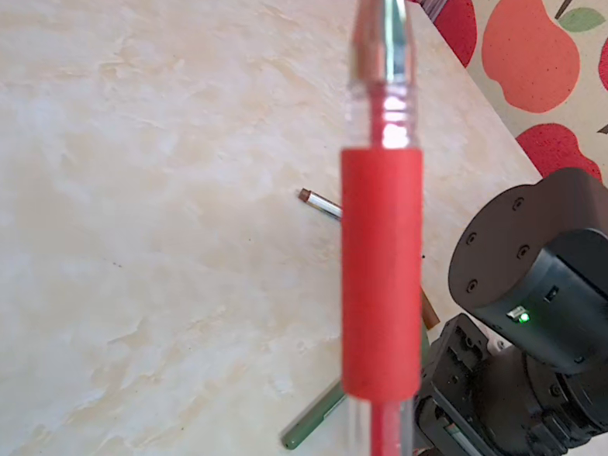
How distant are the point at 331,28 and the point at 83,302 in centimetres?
46.9

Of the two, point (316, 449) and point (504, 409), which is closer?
point (504, 409)

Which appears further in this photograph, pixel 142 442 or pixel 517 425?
pixel 142 442

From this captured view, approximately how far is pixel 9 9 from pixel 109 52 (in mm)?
73

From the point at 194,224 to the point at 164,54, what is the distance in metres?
0.180

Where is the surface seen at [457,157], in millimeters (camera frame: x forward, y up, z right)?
(636, 83, 196)

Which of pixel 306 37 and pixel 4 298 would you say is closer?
pixel 4 298

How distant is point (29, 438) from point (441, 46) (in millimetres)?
732

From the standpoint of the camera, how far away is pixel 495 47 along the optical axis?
82.8cm

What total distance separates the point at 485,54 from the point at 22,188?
0.721m

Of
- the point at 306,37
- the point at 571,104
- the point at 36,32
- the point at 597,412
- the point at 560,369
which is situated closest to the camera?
the point at 560,369

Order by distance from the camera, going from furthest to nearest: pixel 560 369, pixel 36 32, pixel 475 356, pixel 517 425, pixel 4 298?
pixel 36 32
pixel 4 298
pixel 475 356
pixel 517 425
pixel 560 369

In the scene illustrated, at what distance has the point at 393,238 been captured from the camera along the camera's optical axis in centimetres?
6.2

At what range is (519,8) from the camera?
788 mm

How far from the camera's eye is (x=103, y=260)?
1.183 feet

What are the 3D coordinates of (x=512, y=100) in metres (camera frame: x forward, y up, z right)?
(0.814, 0.192, 0.340)

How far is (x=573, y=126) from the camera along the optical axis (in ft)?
2.413

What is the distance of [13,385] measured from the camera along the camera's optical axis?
0.297m

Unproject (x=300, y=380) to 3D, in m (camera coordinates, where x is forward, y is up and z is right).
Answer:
(0.365, -0.101, 0.000)

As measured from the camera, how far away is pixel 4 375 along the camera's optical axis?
0.978ft

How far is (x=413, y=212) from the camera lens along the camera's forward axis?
62 mm

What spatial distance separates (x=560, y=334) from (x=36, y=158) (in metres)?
0.349

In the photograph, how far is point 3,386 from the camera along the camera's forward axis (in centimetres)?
29.4
